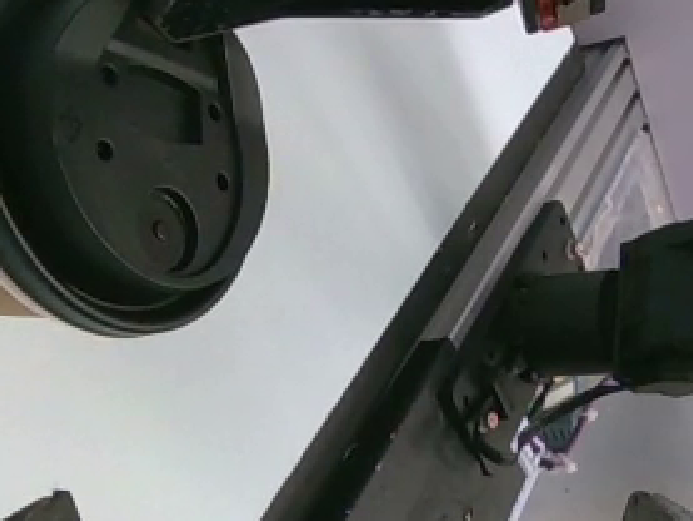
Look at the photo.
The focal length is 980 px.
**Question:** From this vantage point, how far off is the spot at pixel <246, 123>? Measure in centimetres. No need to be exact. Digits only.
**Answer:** 27

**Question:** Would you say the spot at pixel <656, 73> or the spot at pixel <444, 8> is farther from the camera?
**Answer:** spot at pixel <656, 73>

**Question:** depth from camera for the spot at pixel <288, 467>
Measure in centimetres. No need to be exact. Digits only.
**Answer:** 43

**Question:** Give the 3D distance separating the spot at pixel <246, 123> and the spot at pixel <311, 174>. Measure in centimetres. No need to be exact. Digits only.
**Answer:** 20

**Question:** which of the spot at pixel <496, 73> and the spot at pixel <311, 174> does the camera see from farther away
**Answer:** spot at pixel <496, 73>

